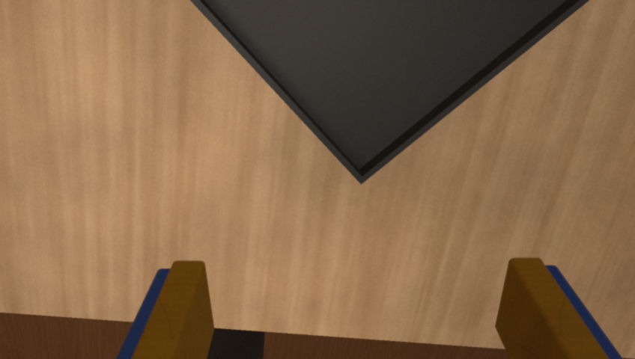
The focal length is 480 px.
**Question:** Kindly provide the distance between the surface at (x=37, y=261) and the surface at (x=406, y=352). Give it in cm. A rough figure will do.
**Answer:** 113 cm

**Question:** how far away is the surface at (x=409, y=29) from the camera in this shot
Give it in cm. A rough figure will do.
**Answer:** 21 cm

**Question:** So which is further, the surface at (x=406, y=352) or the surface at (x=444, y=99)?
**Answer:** the surface at (x=406, y=352)

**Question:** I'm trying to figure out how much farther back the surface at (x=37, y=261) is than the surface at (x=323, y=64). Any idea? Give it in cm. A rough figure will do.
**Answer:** 3 cm

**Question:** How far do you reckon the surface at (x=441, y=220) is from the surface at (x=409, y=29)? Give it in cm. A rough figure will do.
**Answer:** 10 cm

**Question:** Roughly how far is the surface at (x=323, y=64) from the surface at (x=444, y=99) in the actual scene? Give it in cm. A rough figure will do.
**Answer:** 6 cm

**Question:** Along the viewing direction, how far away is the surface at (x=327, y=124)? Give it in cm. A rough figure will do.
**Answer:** 23 cm

